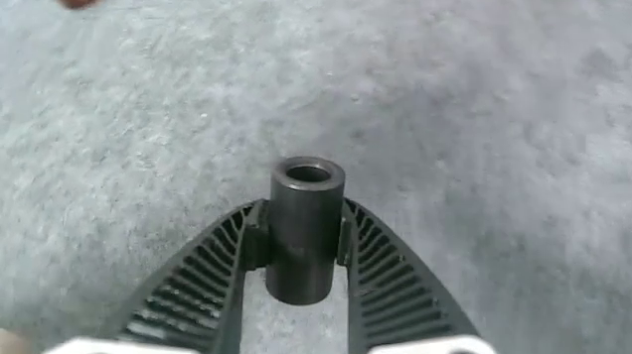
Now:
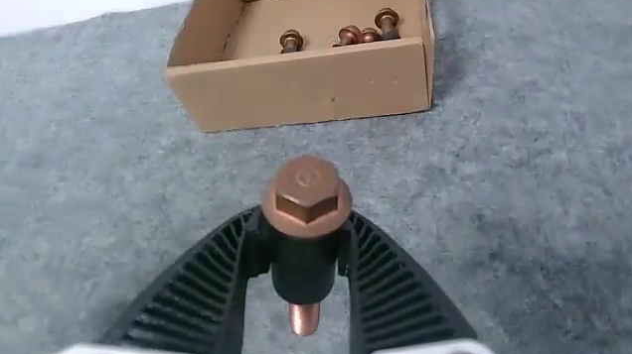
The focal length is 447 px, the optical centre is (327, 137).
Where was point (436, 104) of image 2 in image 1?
out of view
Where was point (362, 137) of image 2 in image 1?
[520, 2]
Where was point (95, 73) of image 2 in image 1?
out of view
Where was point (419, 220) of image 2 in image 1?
[563, 111]
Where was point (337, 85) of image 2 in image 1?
out of view
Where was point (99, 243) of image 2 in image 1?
[197, 36]
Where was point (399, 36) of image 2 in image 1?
out of view
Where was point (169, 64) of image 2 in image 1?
out of view
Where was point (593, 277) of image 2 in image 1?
out of view
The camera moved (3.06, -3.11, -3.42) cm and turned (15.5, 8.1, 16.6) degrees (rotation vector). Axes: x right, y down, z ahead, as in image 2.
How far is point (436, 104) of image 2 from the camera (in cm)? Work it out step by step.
Match in image 1: out of view, so can't triangulate
Depth ~ 33.4 cm
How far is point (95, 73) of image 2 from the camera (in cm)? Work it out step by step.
Match in image 1: out of view, so can't triangulate
Depth ~ 46.1 cm
